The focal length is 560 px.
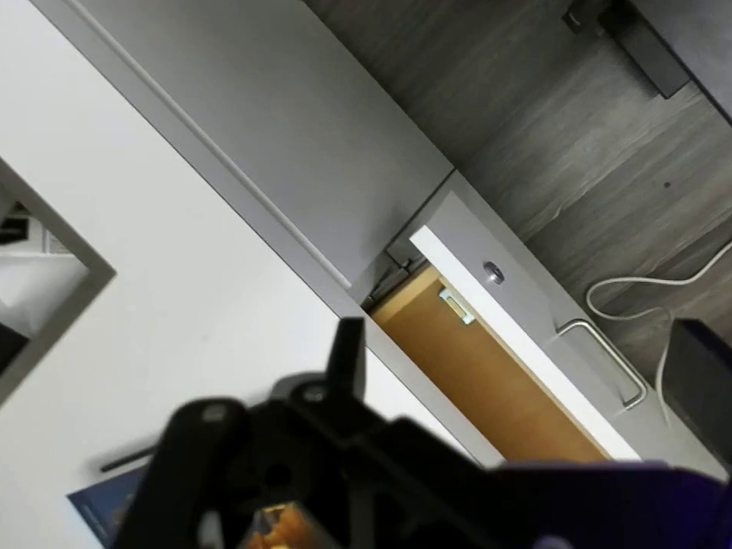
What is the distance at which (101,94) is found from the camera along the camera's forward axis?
402mm

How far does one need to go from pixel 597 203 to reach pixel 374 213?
0.76 m

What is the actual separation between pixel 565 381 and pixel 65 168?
0.42m

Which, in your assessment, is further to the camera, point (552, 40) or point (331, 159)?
point (552, 40)

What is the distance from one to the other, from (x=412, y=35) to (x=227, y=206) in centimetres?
88.3

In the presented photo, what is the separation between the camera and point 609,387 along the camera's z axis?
1.810 feet

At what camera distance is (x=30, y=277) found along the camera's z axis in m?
0.49

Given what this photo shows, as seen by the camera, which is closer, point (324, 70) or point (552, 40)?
point (324, 70)

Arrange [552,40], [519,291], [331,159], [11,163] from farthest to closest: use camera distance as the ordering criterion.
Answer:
[552,40] → [331,159] → [519,291] → [11,163]

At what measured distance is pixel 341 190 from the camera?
0.59 m

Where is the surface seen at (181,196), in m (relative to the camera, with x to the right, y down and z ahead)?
(-0.132, -0.057, 0.417)

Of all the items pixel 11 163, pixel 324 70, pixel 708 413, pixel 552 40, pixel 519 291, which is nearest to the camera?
pixel 708 413

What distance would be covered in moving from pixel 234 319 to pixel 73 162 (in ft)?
0.53

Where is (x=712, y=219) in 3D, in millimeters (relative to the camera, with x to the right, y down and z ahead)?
(732, -117, 1133)

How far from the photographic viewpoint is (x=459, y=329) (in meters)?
0.51

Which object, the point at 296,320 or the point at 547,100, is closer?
the point at 296,320

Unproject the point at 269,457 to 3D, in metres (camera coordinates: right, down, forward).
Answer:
(-0.019, 0.037, 0.113)

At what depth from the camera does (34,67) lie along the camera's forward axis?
0.41m

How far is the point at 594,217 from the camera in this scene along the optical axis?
119.1 centimetres

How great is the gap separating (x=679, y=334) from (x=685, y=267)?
1.20 metres

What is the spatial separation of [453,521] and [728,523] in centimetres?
3.6

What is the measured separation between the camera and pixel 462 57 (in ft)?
3.77

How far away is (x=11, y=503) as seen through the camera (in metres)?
0.57
